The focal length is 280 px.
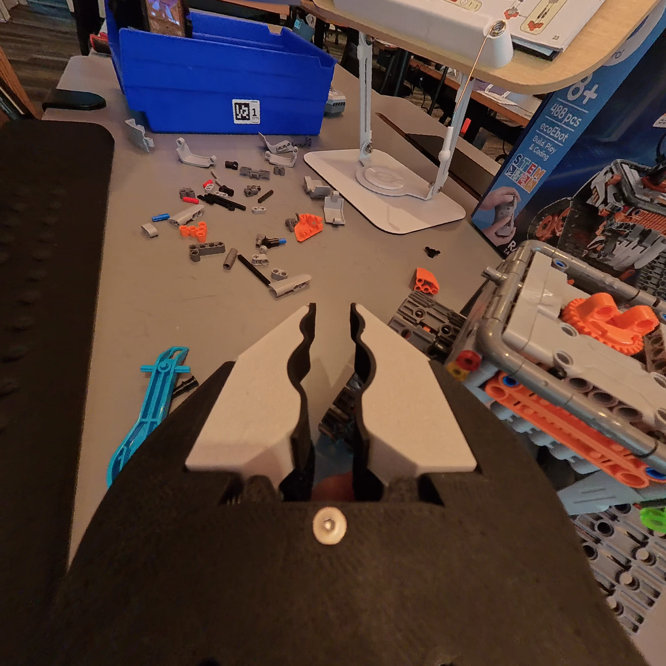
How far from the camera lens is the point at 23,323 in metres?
0.170

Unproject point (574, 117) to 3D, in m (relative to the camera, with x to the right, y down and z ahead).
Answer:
(0.234, -0.208, 0.270)

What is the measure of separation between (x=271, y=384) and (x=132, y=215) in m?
0.299

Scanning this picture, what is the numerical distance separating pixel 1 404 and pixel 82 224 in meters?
0.165

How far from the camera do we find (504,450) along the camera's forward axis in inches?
2.63

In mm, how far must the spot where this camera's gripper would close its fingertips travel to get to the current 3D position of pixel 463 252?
265

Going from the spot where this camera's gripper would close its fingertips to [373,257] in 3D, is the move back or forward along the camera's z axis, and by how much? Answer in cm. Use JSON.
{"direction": "forward", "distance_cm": 15.5}

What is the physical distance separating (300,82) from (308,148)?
0.084 m

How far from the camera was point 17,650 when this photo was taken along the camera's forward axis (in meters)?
0.102

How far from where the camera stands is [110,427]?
0.532ft

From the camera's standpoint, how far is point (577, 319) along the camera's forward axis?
0.116 m

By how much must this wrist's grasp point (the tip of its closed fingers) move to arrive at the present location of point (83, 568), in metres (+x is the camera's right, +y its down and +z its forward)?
(-0.043, 0.055, -0.105)

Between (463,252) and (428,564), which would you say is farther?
(463,252)

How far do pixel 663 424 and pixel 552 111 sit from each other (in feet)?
1.146

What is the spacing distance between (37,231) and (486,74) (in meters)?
0.392

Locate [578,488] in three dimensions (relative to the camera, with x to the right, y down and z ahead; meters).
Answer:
(0.099, 0.063, 0.113)

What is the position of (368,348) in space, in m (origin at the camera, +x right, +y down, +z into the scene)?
(0.013, 0.005, 0.101)

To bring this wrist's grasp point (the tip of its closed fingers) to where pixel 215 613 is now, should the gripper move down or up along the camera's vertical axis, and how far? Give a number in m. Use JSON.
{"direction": "down", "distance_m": 0.055}

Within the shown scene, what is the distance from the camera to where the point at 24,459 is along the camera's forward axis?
13.3cm

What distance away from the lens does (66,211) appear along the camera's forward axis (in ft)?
0.781

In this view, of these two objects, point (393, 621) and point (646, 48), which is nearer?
point (393, 621)

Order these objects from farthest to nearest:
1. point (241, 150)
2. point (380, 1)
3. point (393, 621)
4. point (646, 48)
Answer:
1. point (241, 150)
2. point (380, 1)
3. point (646, 48)
4. point (393, 621)

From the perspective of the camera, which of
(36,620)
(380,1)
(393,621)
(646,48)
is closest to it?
(393,621)

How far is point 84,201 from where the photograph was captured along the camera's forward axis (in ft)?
0.833

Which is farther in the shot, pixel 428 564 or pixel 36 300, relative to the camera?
pixel 36 300

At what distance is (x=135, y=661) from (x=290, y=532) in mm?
23

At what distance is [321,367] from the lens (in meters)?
0.212
